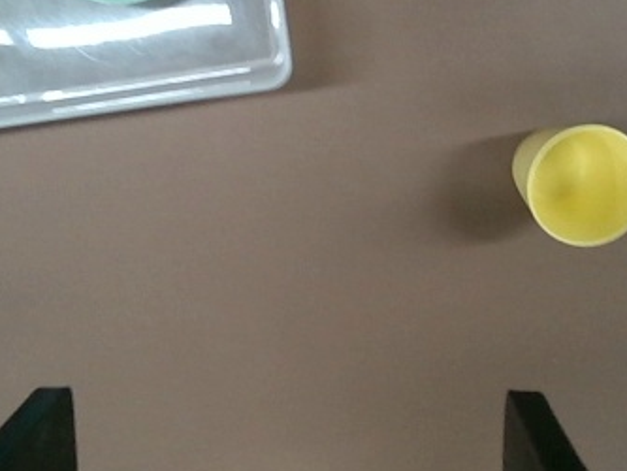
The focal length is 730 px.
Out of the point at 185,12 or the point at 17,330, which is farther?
the point at 17,330

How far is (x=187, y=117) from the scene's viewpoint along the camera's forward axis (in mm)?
526

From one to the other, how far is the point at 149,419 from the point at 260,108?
257mm

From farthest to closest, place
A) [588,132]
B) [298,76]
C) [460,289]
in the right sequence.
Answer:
1. [460,289]
2. [298,76]
3. [588,132]

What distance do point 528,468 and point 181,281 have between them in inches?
17.48

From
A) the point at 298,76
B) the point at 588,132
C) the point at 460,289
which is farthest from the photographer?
the point at 460,289

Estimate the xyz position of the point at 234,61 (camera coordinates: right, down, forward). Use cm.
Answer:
(-5.7, -12.5, 51.6)

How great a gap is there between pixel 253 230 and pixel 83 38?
0.605 feet

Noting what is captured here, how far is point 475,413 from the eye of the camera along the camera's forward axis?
0.58 meters

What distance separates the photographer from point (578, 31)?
502 mm

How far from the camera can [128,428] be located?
0.59m

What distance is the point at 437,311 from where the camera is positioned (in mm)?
557

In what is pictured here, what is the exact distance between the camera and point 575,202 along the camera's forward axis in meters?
0.52

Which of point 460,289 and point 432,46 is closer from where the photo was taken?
point 432,46

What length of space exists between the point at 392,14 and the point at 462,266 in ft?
0.63

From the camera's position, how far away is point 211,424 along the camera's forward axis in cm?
58.5

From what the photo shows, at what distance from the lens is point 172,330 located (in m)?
0.57

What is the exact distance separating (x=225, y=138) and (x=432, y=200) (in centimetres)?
15.8

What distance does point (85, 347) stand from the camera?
1.875ft

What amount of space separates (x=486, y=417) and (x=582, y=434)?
0.08m

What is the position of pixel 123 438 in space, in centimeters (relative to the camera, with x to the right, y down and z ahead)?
(-14.7, 15.6, 59.0)

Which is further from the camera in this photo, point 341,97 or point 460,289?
point 460,289

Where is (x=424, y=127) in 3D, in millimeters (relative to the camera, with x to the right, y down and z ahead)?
(81, -79, 523)
